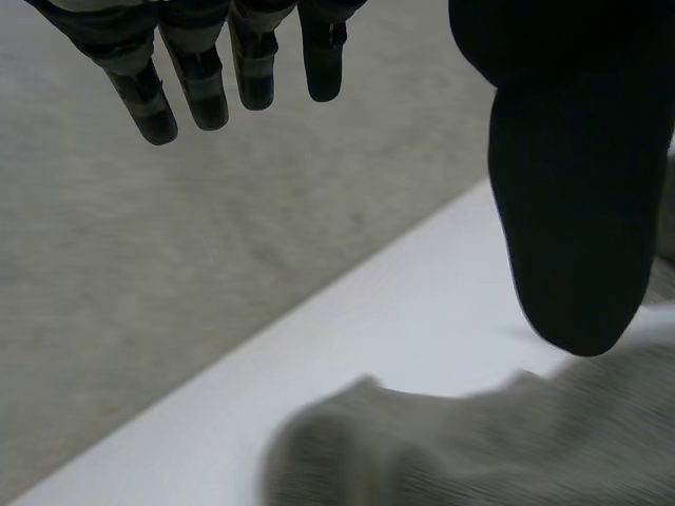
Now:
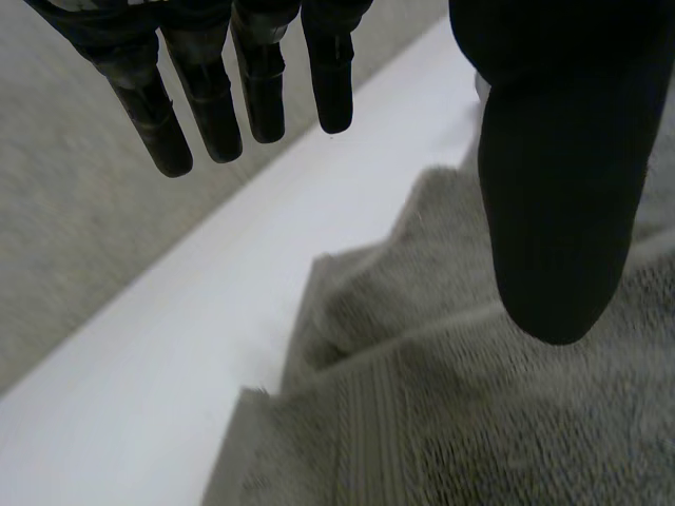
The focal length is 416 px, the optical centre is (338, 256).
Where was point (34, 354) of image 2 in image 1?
[30, 476]
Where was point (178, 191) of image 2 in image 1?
[211, 321]
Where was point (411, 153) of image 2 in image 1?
[442, 321]
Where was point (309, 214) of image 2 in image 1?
[332, 370]
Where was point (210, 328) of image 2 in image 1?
[208, 489]
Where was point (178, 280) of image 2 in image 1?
[191, 419]
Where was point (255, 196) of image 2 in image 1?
[284, 336]
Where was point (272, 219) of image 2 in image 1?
[295, 367]
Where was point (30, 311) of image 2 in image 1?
[40, 429]
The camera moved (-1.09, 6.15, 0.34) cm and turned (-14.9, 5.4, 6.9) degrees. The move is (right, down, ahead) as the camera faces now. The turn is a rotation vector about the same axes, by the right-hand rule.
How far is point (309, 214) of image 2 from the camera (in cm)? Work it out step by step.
Same point in image 1: (332, 370)
Lens distortion: small
With the camera's turn undone = (332, 370) rotated by (14.9, -5.4, -6.9) degrees = (300, 262)
Shift in y = 262 − 214 = 48 px
Pixels from centre = 262 − 256 = 6 px
Depth = (focal length × move down − pixels from centre × move ahead) ÷ shift = (416 × 6.15 − 6 × 0.34) ÷ 48 = (2558.4 − 2.04) ÷ 48 = 2556.36 ÷ 48 = 53.3 cm
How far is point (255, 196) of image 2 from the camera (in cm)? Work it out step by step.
Same point in image 1: (284, 336)
Lens distortion: small
With the camera's turn undone = (284, 336) rotated by (14.9, -5.4, -6.9) degrees = (248, 236)
Shift in y = 236 − 196 = 40 px
Pixels from centre = 236 − 256 = -20 px
Depth = (focal length × move down − pixels from centre × move ahead) ÷ shift = (416 × 6.15 − (-20) × 0.34) ÷ 40 = (2558.4 − (-6.8)) ÷ 40 = 2565.2 ÷ 40 = 64.1 cm
